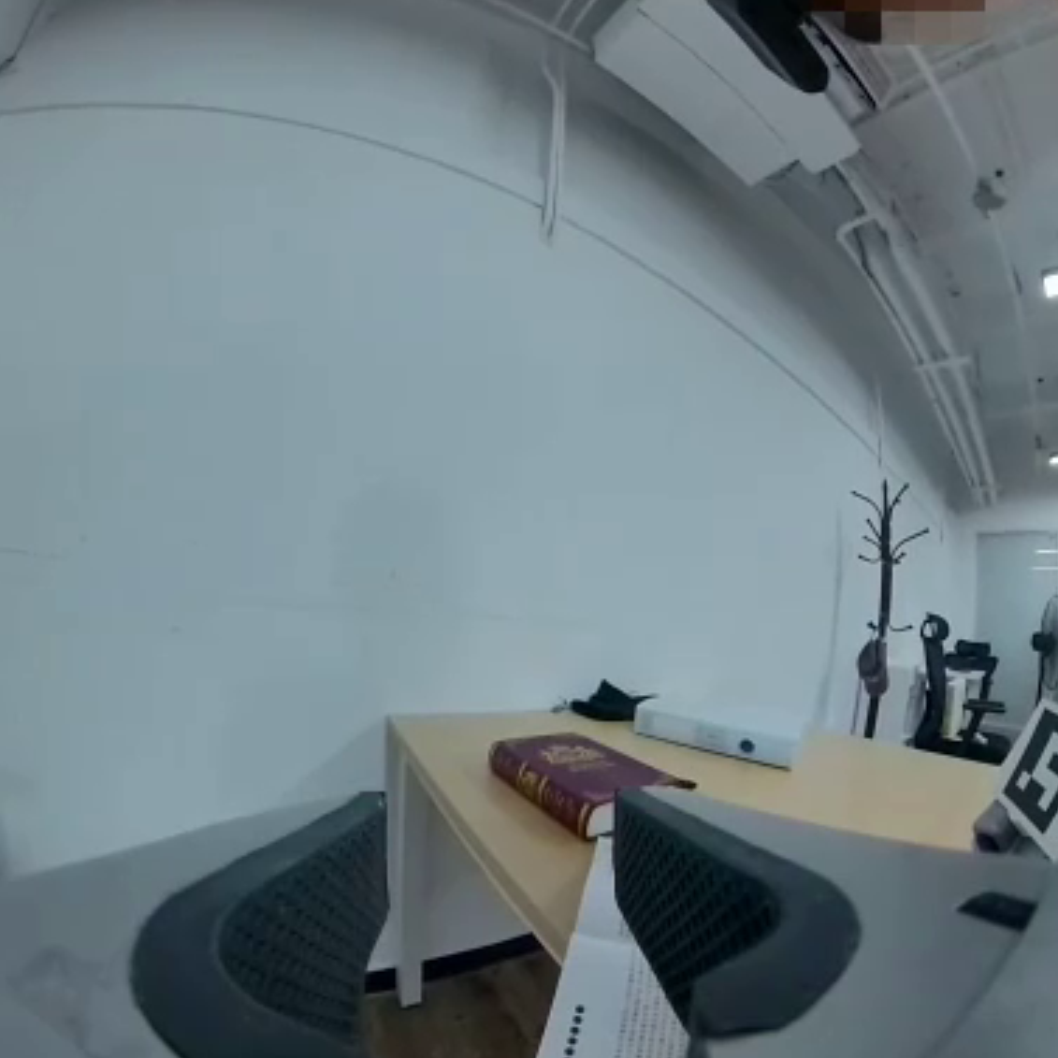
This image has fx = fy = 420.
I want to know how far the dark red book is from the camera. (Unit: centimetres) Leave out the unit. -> 48.6
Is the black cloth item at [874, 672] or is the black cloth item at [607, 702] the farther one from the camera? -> black cloth item at [874, 672]
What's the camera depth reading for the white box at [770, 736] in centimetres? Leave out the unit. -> 65.5
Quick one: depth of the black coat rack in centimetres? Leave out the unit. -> 157.4
